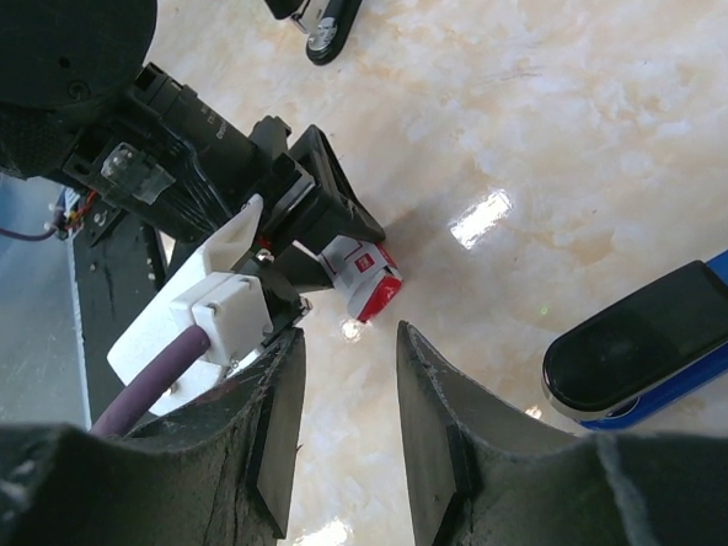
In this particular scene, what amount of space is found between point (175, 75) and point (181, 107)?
39.2cm

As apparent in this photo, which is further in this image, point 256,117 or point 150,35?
point 256,117

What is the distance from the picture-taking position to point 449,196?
0.926 feet

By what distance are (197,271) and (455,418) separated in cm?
9.0

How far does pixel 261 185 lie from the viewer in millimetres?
189

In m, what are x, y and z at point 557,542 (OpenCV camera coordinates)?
(0.017, 0.023, 0.042)

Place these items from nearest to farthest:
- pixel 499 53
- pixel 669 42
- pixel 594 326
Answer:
pixel 594 326 < pixel 669 42 < pixel 499 53

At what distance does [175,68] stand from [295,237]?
439 millimetres

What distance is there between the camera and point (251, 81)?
431 mm

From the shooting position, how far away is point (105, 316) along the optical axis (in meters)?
0.466

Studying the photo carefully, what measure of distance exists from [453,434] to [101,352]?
0.467 metres

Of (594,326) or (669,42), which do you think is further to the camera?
(669,42)

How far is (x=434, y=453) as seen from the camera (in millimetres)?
80

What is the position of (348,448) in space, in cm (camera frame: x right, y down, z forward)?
(-0.9, 10.2, 28.0)

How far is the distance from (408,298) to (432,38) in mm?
177

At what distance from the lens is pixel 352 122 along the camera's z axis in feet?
1.129

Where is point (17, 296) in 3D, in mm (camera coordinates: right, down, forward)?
(-441, 31, 606)

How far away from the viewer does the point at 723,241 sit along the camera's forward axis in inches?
7.84

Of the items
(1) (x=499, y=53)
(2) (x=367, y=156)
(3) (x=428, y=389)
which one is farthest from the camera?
(2) (x=367, y=156)

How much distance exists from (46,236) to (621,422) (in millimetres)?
631

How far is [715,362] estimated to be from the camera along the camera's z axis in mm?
180

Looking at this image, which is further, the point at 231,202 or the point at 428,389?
the point at 231,202

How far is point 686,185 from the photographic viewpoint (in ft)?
0.697
